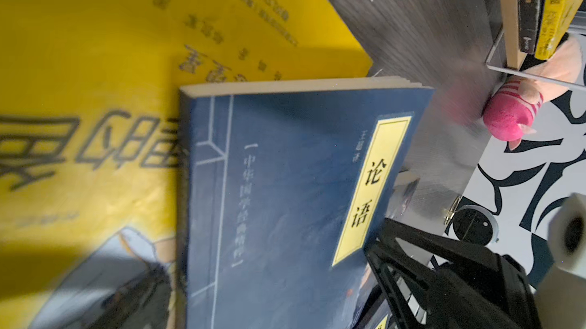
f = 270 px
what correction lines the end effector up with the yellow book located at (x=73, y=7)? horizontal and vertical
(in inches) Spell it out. left two inches, up three inches
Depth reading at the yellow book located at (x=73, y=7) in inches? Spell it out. two inches
